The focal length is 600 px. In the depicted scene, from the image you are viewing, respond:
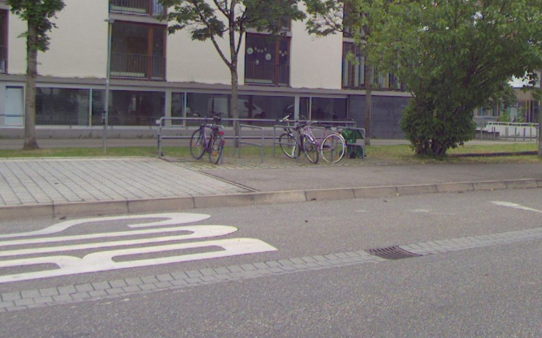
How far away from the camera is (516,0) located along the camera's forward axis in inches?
513

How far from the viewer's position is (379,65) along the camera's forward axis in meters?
14.7

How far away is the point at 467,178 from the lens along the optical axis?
39.3ft

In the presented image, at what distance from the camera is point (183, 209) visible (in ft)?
27.9

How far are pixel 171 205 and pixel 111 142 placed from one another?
11.7 m

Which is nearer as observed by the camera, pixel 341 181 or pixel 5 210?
pixel 5 210

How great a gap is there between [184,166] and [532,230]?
643 cm

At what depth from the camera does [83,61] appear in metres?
24.4

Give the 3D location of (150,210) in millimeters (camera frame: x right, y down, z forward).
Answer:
(-1637, 537, 8197)

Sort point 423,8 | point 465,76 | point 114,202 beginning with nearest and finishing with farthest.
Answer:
point 114,202
point 423,8
point 465,76

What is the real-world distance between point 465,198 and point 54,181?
683 cm

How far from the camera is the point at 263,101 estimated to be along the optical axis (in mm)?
57026

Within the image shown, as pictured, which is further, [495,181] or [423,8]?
[423,8]

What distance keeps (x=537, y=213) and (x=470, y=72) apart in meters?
6.91

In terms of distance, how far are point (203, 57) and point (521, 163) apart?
15.9 m

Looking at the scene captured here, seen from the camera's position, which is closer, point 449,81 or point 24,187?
point 24,187

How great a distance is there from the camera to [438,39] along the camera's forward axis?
44.1 feet

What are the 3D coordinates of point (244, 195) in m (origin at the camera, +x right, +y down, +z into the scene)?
(-0.41, 0.38, 9.39)

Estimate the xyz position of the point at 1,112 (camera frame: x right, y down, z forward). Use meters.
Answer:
(-9.99, -2.03, 22.12)

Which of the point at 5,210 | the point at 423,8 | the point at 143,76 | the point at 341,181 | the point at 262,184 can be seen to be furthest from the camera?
the point at 143,76

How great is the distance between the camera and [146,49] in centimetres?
2583

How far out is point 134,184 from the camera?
933 cm

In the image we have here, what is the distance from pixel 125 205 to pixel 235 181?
7.78 ft
